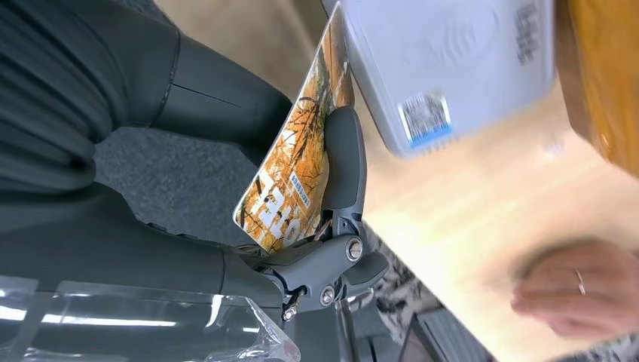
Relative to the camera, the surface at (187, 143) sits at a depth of 33.9 inches.
